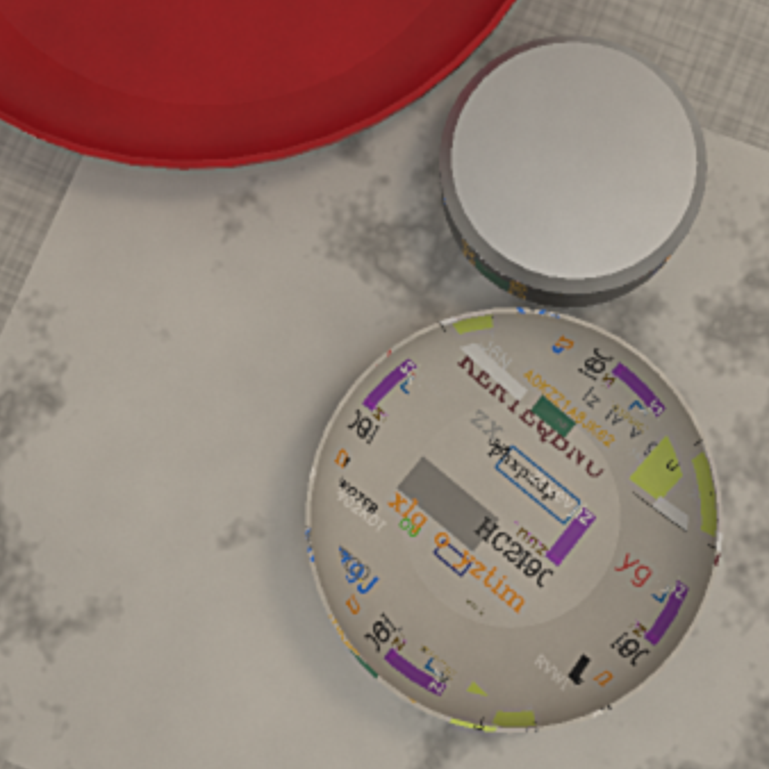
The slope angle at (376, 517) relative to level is 33 degrees.
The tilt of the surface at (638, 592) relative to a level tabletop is 37 degrees.
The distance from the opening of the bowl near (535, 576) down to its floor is 3 cm.
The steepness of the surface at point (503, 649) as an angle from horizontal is 31 degrees.
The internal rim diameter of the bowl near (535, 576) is 12 cm.
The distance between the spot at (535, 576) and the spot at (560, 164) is 13 cm.
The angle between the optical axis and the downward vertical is 7 degrees.
